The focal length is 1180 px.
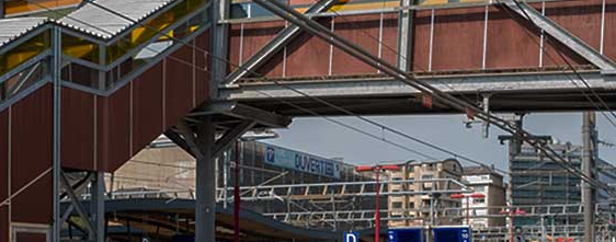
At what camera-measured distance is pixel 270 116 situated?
104 ft

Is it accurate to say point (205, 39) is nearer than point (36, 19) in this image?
No

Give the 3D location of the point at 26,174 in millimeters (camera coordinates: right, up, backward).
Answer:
(-5483, -1047, -22985)

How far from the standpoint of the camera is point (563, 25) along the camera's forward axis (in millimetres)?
26780

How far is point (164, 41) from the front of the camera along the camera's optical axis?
93.0 ft

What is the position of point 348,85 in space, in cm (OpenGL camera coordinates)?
(96, 84, -2839)

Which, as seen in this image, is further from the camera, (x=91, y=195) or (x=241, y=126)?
(x=241, y=126)

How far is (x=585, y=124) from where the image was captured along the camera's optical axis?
3565cm

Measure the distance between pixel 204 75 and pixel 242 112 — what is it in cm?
150

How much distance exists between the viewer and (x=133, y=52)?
2666 centimetres

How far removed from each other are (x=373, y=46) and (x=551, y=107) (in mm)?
4869

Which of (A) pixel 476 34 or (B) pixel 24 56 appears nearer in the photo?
(B) pixel 24 56

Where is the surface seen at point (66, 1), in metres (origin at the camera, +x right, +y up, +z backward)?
(-6.61, 3.27, -32.27)

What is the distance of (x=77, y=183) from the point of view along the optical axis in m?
26.0

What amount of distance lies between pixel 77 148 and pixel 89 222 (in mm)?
1817

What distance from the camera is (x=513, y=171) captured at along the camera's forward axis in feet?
181

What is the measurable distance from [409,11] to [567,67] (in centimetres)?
403

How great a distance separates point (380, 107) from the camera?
30.9 meters

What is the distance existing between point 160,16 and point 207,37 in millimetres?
2832

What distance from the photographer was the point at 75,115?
80.6ft

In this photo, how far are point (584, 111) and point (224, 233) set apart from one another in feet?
81.8
